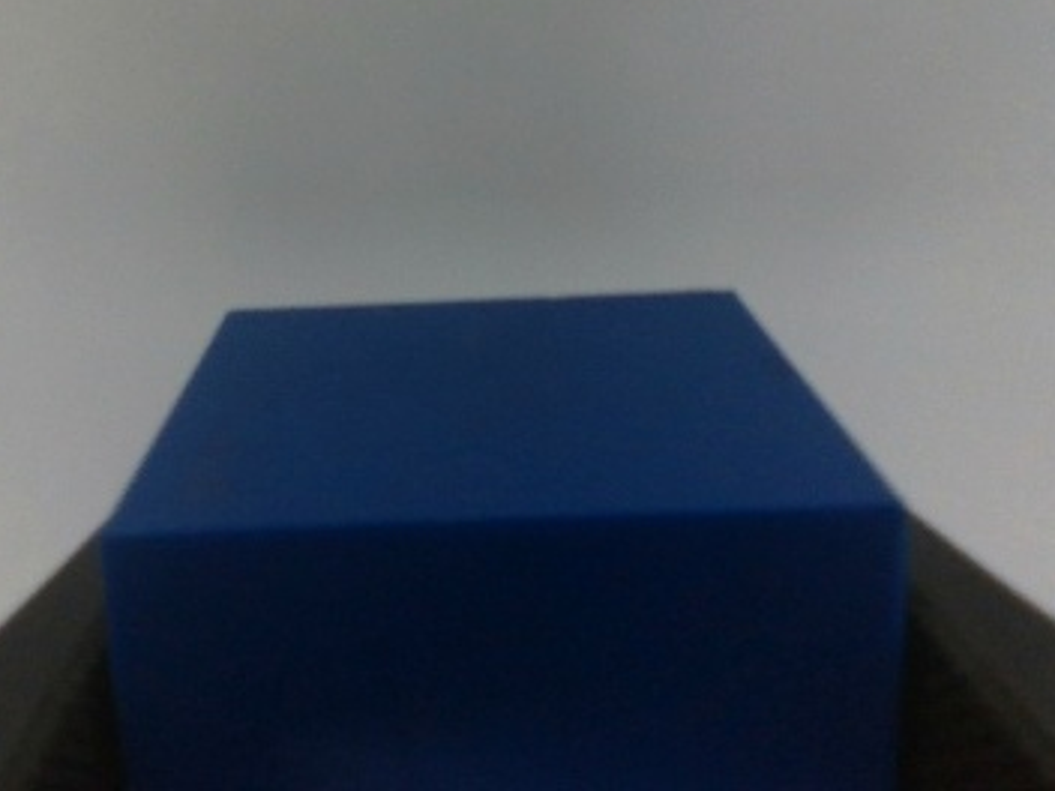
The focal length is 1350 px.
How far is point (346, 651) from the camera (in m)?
0.099
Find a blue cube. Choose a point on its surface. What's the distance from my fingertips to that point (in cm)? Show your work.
Where the fingertips would meet: pixel (495, 584), depth: about 11.9 cm
Blue cube: pixel (502, 537), depth: about 10.0 cm
Forward = object depth - fingertip depth = 10.0 - 11.9 = -1.9 cm
Right of the fingertips: about 0.0 cm
Down from the fingertips: about -0.8 cm
Straight-line distance = sqrt(forward^2 + right^2 + down^2) = sqrt((-1.9)^2 + 0.0^2 + (-0.8)^2) = 2.1 cm
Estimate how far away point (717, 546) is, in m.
0.103
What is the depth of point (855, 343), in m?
0.193
